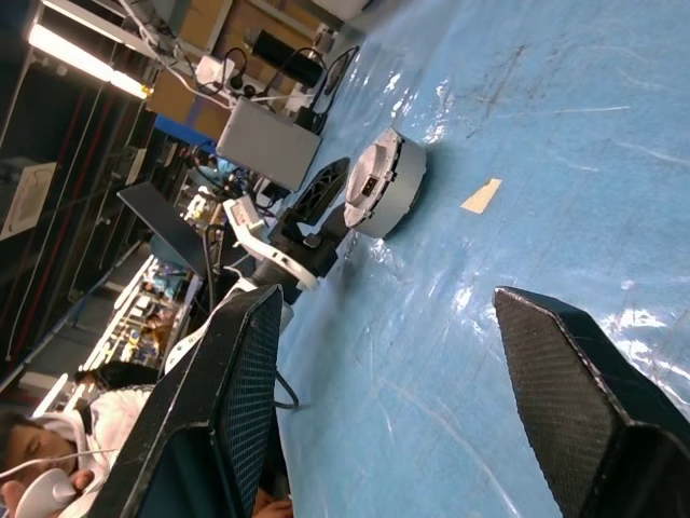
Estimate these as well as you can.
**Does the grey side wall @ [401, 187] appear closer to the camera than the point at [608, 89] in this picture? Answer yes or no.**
no

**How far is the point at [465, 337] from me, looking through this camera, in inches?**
8.8in

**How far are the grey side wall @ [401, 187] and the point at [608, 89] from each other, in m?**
0.155m

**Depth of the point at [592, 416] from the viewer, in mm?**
65mm

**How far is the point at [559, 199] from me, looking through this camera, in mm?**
206mm

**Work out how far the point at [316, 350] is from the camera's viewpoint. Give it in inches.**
16.0in

